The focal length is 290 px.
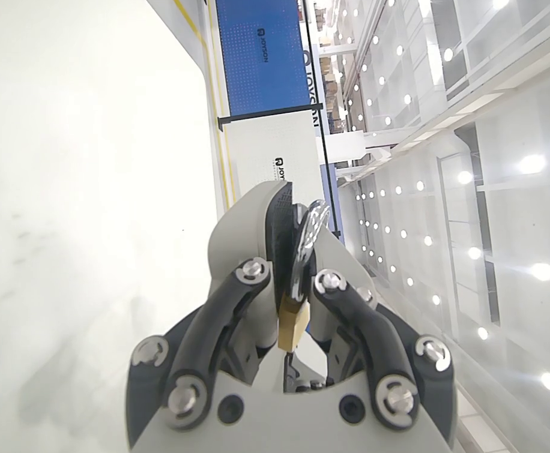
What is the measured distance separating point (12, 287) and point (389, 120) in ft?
29.372

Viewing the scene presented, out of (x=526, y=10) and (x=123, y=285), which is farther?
(x=526, y=10)

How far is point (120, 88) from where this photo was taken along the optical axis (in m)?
0.320

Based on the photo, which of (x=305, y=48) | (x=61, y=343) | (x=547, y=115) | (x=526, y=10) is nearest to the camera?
(x=61, y=343)

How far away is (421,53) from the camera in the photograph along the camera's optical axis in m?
5.996

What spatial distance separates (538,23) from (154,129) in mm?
6106

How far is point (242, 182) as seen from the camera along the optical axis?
126.63 inches

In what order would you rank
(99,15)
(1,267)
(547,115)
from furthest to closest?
(547,115) > (99,15) > (1,267)

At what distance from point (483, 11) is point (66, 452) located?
6.924 meters

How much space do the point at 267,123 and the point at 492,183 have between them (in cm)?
532.4

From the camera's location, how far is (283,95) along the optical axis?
2.995m

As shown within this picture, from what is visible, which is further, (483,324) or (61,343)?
(483,324)

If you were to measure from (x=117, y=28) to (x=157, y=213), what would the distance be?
221mm

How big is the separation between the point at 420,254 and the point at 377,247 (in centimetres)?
190.1

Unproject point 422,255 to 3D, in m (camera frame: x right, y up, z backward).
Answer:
(4.238, -0.838, -7.966)

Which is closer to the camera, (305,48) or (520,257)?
(305,48)

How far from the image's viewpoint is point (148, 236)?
370 mm

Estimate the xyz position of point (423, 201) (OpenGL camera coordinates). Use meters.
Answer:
(4.140, 0.679, -7.649)

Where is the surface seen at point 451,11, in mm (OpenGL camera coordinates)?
(3567, 4369, -5126)

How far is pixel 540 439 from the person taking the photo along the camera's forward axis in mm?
5094

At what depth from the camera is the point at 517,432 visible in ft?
18.301

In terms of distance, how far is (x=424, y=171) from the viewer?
7.405 m

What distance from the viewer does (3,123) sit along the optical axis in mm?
190
